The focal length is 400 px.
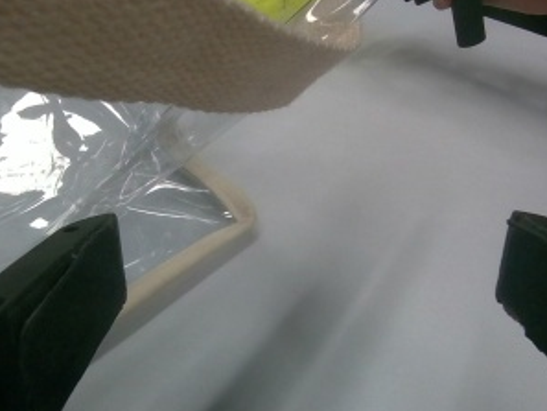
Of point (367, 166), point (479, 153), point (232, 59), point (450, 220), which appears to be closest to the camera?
point (232, 59)

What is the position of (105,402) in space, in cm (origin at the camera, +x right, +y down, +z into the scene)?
(-5.4, 6.3, 12.7)

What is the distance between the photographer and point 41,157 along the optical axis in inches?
7.81

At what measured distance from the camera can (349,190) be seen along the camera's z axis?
0.224m

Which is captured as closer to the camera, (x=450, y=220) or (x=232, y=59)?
(x=232, y=59)

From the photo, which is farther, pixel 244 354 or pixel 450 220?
pixel 450 220

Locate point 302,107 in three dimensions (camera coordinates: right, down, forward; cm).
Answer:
(2.0, -6.8, 27.7)

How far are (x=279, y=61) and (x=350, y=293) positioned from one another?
4.75 inches

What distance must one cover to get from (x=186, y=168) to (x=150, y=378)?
0.326 ft

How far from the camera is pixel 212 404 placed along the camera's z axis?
0.132 m

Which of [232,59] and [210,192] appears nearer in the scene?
[232,59]

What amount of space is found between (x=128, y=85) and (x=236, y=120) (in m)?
0.190

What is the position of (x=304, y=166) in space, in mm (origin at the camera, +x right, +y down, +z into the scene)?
(18, -22, 232)

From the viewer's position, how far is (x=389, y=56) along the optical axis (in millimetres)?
371

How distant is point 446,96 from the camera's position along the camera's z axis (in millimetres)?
333

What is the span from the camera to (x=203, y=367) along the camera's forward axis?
14.0cm

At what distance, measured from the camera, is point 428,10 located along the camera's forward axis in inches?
19.55

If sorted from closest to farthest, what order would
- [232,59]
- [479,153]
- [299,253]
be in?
[232,59], [299,253], [479,153]

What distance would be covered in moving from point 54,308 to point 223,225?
0.391 ft

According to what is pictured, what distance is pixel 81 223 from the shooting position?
8.2cm

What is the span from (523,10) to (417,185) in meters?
0.223

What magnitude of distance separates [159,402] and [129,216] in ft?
0.268

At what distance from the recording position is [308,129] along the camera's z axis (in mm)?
260
